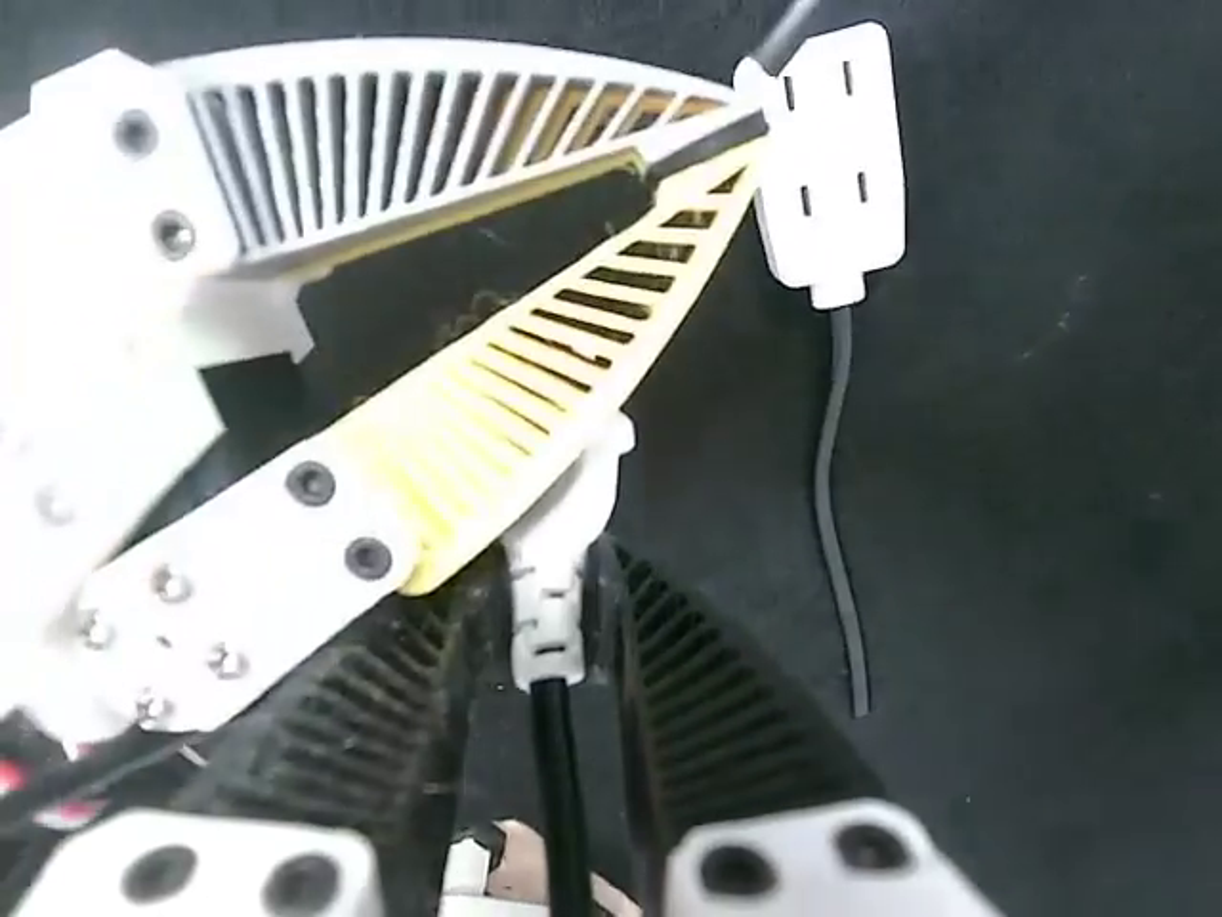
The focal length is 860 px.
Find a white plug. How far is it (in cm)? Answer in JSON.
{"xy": [829, 201], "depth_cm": 18.6}
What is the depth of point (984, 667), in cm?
25.3
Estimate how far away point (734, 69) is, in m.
0.19
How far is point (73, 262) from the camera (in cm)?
9.7
